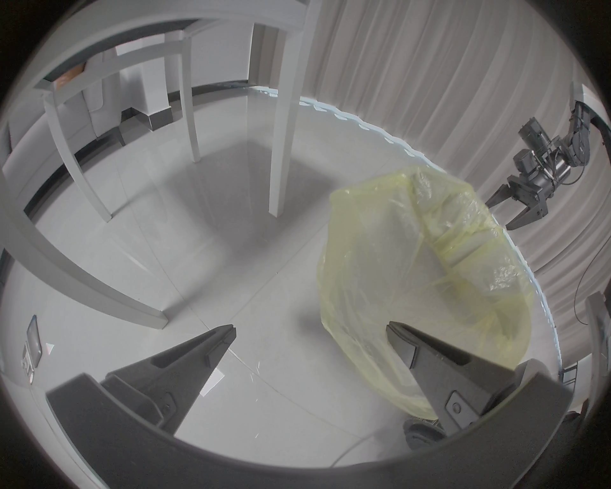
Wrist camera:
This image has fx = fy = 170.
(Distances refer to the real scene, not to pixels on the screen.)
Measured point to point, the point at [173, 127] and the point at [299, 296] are 103.2 centimetres apart.
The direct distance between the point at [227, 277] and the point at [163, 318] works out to 13.7 centimetres.
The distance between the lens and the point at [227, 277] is 29.4 centimetres.
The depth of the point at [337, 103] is 108.3 centimetres.
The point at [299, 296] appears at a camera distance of 30.6 centimetres.
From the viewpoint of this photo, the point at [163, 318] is 20.7 centimetres away.
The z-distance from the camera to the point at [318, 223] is 41.1 centimetres.
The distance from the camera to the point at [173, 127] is 59.3 centimetres.
